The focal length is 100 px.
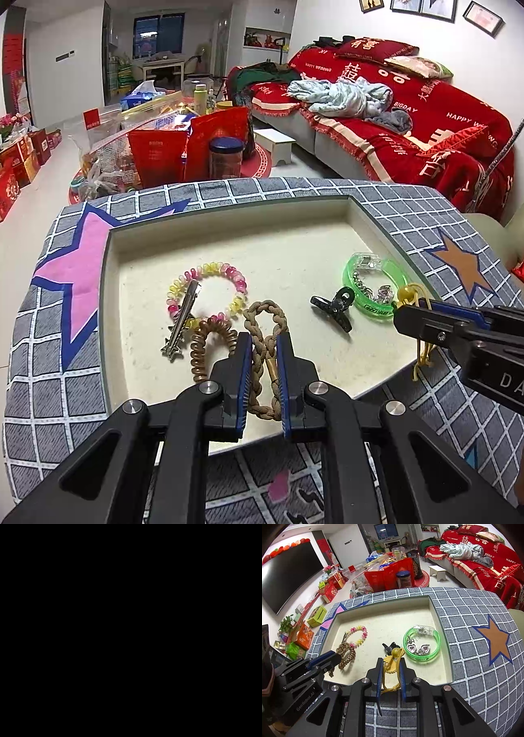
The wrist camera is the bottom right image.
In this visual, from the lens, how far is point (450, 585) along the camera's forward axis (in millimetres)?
1147

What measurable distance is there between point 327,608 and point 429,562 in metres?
2.553

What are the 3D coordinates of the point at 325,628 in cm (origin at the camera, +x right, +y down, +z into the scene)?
(-24.2, -2.7, 32.3)

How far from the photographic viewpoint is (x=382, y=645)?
217 millimetres

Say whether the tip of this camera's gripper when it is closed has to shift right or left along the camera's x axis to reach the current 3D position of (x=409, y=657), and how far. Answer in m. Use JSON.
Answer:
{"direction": "right", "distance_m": 0.034}

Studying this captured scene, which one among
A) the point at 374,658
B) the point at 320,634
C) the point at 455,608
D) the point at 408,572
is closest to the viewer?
the point at 374,658

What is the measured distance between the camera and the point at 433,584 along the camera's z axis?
123.6 centimetres

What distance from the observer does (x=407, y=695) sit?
65 millimetres

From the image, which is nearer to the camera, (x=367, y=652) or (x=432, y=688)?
(x=432, y=688)

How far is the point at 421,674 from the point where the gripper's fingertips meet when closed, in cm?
7.1

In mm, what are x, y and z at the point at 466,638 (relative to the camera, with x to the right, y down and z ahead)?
(167, 5, 176)

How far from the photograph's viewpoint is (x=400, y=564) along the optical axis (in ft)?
1.800

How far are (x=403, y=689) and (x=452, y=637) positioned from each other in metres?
0.174

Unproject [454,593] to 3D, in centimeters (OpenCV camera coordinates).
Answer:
(21.1, -14.1, 26.2)

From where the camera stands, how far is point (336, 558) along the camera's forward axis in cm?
299.4

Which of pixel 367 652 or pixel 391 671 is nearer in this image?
pixel 391 671

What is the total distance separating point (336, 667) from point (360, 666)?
7.1cm

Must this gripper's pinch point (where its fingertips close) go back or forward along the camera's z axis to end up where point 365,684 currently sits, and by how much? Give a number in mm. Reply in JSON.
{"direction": "back", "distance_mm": 57}

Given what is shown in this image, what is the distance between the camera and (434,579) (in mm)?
1314

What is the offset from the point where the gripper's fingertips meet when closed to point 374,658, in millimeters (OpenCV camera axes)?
(-35, 10, 74)

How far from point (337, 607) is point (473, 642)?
1.578 feet

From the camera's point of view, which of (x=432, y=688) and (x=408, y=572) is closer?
(x=432, y=688)

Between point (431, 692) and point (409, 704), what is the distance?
108 millimetres

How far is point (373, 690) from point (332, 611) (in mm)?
410

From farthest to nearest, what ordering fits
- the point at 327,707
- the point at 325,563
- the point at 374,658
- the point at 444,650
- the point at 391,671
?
the point at 325,563 > the point at 374,658 > the point at 444,650 > the point at 391,671 > the point at 327,707

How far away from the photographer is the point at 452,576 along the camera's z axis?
47.60 inches

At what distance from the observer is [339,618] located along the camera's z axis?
0.974ft
